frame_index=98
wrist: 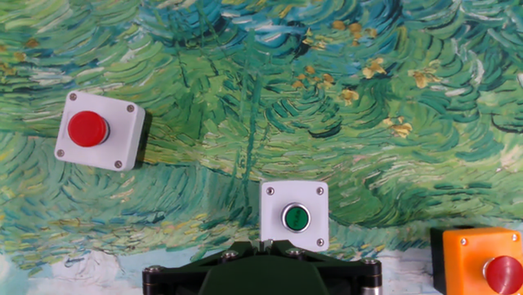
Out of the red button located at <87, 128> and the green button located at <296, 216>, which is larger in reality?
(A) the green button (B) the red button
(B) the red button
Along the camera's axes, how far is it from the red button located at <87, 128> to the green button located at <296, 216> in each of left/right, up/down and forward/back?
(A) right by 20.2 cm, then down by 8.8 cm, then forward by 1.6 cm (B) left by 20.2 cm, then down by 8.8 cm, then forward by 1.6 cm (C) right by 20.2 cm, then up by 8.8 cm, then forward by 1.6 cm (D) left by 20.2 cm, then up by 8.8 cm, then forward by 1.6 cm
(A) right by 20.2 cm, then down by 8.8 cm, then forward by 1.6 cm
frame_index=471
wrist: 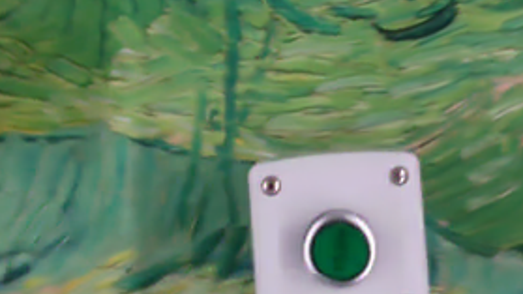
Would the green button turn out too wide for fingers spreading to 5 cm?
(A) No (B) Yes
(A) No
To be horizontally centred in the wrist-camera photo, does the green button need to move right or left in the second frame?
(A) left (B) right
(A) left
